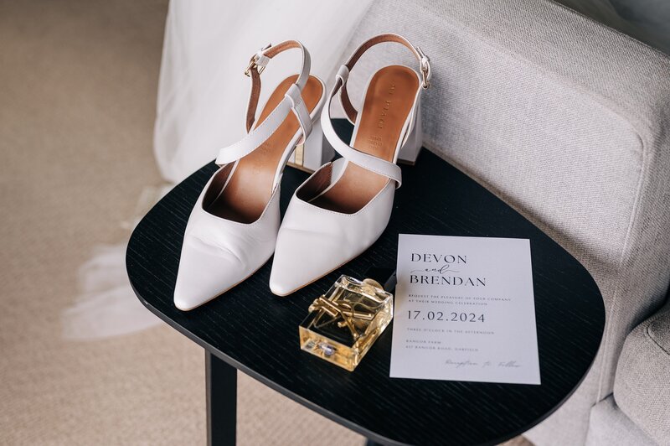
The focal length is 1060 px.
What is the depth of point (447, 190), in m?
0.979
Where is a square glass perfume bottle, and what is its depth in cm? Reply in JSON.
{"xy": [347, 321], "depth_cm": 80.8}
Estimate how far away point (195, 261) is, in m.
0.859
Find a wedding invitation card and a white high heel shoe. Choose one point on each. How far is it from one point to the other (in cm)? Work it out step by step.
Wedding invitation card: at (464, 311), depth ≈ 85.5 cm
White high heel shoe: at (249, 186), depth ≈ 94.0 cm
Offset in the image plane ≈ 20.7 cm
Depth offset = 94.0 - 85.5 = 8.5 cm
Total distance = √(offset in the image plane² + depth offset²) = √(20.7² + 8.5²) = 22.4 cm
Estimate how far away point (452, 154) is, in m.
1.032
